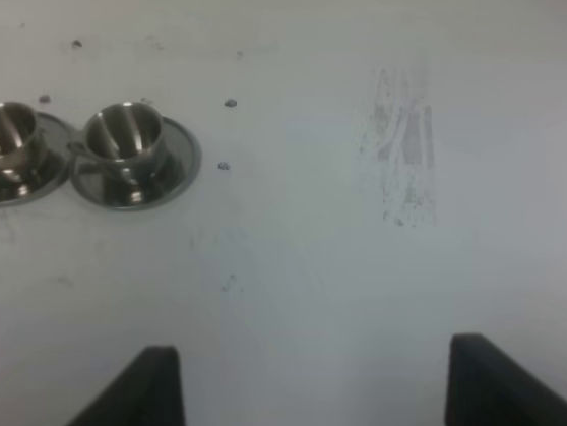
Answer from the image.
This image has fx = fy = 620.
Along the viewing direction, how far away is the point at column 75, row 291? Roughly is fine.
Around 41cm.

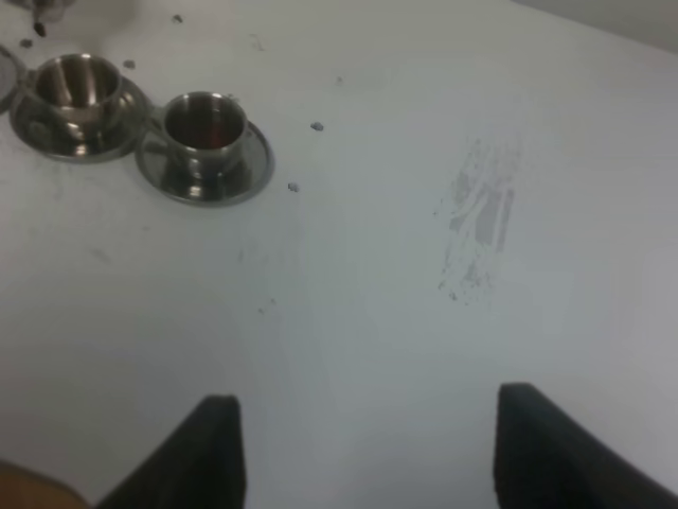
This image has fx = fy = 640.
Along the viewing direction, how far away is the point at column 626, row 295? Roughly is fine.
Around 46cm.

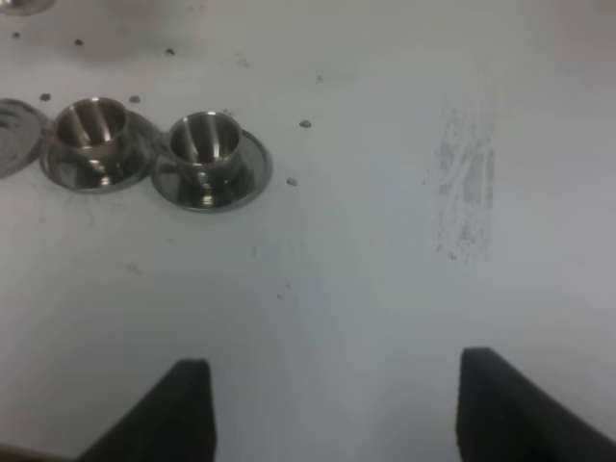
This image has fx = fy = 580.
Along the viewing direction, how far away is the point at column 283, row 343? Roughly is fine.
Around 39cm.

